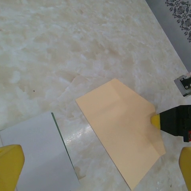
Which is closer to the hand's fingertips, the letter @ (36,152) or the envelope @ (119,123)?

The letter

